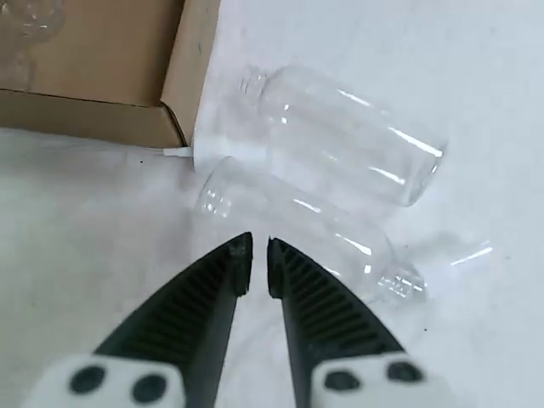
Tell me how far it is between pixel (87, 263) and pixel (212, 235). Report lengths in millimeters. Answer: about 67 mm
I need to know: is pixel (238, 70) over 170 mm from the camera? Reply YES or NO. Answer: YES
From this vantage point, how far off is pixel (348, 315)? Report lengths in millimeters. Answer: about 98 mm
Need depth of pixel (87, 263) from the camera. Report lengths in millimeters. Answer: about 207 mm
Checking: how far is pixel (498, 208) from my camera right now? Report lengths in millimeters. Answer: about 230 mm
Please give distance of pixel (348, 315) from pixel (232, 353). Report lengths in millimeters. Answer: about 120 mm
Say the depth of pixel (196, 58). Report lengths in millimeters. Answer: about 215 mm
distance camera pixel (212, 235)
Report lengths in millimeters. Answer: about 215 mm
